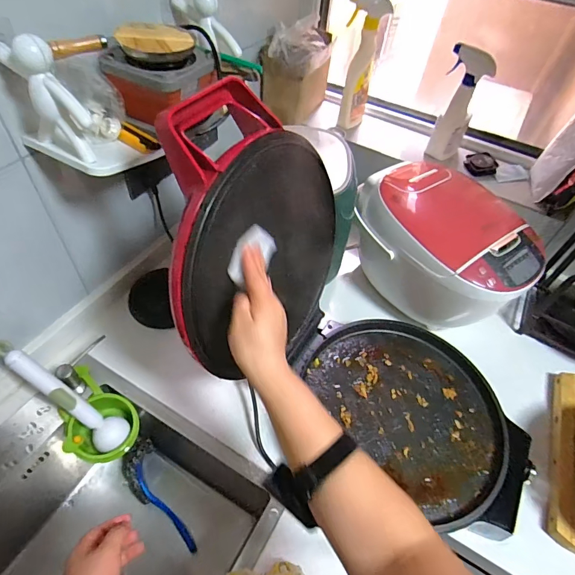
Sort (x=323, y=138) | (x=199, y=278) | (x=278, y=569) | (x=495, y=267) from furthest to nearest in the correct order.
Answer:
(x=323, y=138) → (x=495, y=267) → (x=278, y=569) → (x=199, y=278)

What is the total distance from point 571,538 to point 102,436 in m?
0.738

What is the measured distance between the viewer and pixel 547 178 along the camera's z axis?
838 millimetres

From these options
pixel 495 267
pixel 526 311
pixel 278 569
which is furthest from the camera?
pixel 526 311

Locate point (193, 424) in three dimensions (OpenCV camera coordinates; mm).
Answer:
(-162, 234, 658)

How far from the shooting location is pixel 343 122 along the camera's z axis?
0.944 m

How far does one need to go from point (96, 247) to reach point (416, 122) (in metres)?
0.780

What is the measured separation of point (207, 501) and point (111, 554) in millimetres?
560

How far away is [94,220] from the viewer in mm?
665

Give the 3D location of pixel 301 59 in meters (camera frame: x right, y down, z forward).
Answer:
(0.032, -0.511, 0.861)

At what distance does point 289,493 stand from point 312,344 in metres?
0.319

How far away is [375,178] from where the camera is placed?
77.4cm

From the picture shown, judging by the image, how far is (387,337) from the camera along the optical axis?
0.729m

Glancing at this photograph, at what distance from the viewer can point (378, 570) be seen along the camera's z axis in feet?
1.033

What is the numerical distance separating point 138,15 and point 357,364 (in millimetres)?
665

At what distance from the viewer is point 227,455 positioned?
626 mm

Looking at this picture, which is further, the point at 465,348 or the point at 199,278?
the point at 465,348

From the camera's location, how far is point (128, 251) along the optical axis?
2.436 feet

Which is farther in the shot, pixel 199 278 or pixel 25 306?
pixel 25 306

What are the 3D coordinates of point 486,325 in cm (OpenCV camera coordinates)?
(43.2, 8.2, 83.6)

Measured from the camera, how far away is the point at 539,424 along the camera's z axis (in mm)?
710

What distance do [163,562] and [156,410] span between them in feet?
1.500
